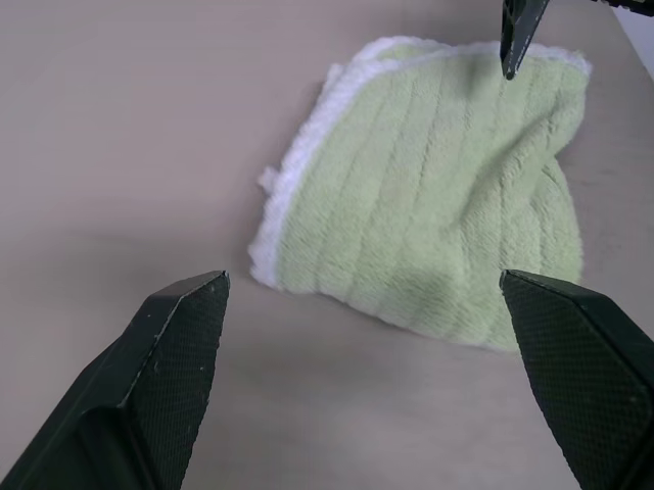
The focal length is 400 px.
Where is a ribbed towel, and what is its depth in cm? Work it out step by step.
Position in the image: (438, 214)
Opposite edges: (284, 159), (573, 206)
Size in pixels = sqrt((573 - 284)**2 + (206 - 159)**2) = 293 px
Actual size ~ 13.2 cm
Distance = focal length * actual size / size in pixels = 400 * 13.2 / 293 = 18.0 cm
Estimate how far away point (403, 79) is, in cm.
20.5
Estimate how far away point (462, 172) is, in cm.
18.0
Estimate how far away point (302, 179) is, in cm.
17.0
